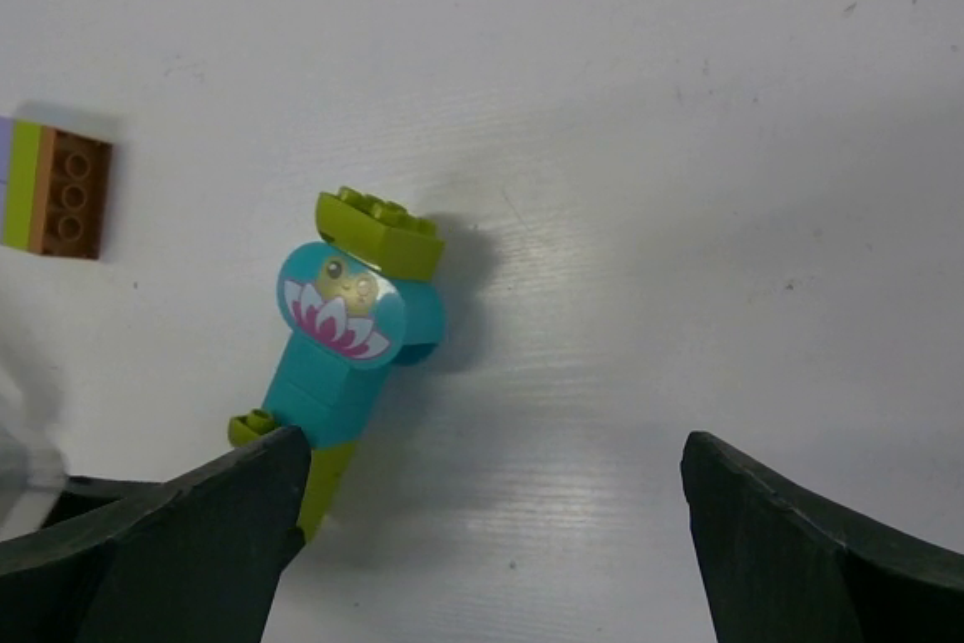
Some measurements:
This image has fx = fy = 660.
**Question:** Does the left side of the frame lie nearer to the lime green brick @ (x=27, y=133) than the right side does?
**Answer:** yes

**Question:** Seen from the camera, which direction should I sweep my arm to get from the lime green brick @ (x=27, y=133) over to the lime green lego @ (x=377, y=231): left or right?
**Answer:** right

